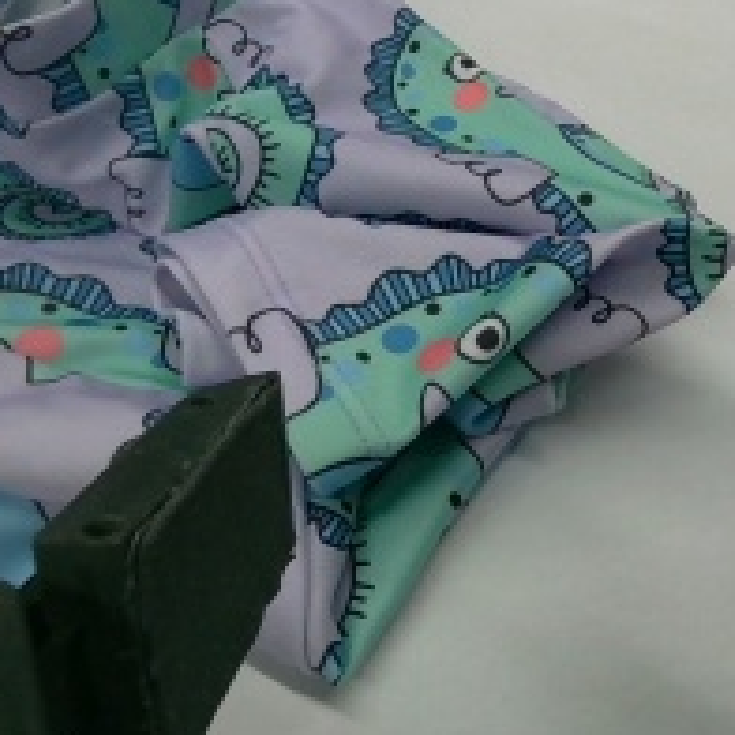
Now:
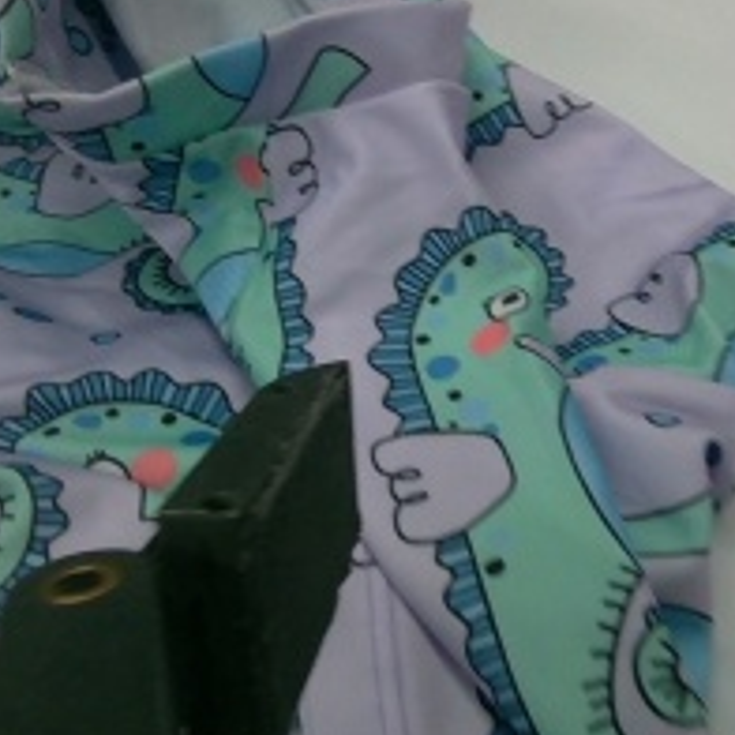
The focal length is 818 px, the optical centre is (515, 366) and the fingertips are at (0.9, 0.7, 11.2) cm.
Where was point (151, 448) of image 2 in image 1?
[35, 327]
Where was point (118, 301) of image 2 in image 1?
out of view
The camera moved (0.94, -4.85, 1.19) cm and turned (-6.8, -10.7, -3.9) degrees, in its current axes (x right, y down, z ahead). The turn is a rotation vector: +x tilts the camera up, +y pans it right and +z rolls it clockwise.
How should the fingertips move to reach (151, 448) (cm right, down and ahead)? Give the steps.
In image 1: (35, 327)
Lens distortion: small
Corrected for the turn = (35, 327) rotated by (6.8, 10.7, 3.9) degrees = (223, 210)
Disparity in y = 210 - 448 = -238 px
Pixels from centre = 210 - 366 = -156 px
Depth = (focal length × move down - pixels from centre × move ahead) / disparity = (818 × (-4.85) - (-156) × 1.19) / (-238) = (-3967.3 - (-185.64)) / (-238) = -3781.66 / (-238) = 15.9 cm
Right of the camera = (x - centre x) × depth / focal length = (151 - 515) × 15.9 / 818 = -7.1 cm
Down from the camera = (y - centre y) × depth / focal length = (448 - 366) × 15.9 / 818 = 1.6 cm
Offset = (right, down, depth) - fingertips = (-7.1, 1.6, 15.9) - (0.9, 0.7, 11.2) = (-8.0, 0.9, 4.7) cm
Would the fingertips close on that exact spot? no
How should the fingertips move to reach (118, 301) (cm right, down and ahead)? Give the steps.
In image 1: out of view, so can't triangulate
Depth ≈ 20.1 cm
Right of the camera = (x - centre x) × depth / focal length = (118 - 515) × 20.1 / 818 = -9.8 cm
Down from the camera = (y - centre y) × depth / focal length = (301 - 366) × 20.1 / 818 = -1.6 cm
Offset = (right, down, depth) - fingertips = (-9.8, -1.6, 20.1) - (0.9, 0.7, 11.2) = (-10.7, -2.3, 8.9) cm
Would the fingertips close on that exact spot? no
